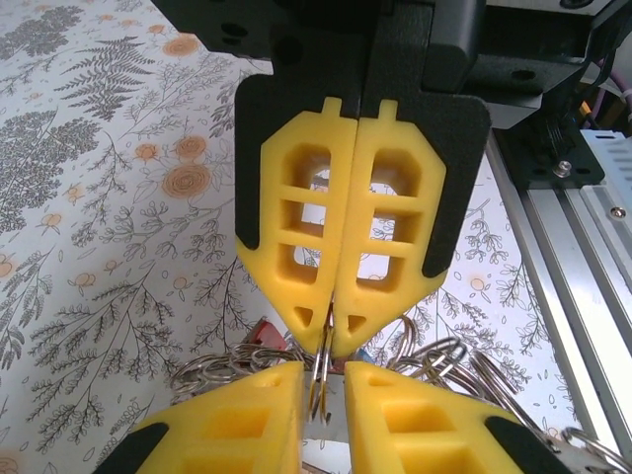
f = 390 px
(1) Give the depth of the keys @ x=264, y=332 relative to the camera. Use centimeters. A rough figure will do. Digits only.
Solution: 23
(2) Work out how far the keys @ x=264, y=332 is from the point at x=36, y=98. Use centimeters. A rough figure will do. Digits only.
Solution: 36
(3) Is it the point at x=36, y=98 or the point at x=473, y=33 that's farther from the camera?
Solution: point at x=36, y=98
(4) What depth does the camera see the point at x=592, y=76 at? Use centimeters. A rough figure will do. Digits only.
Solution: 37
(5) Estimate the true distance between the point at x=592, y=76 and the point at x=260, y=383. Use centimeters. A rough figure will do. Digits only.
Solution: 44
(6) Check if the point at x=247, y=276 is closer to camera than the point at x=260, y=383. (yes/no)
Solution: No
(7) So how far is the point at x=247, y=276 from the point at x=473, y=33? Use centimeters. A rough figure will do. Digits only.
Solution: 22
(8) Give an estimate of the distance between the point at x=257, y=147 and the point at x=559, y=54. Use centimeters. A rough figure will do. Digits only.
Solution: 8
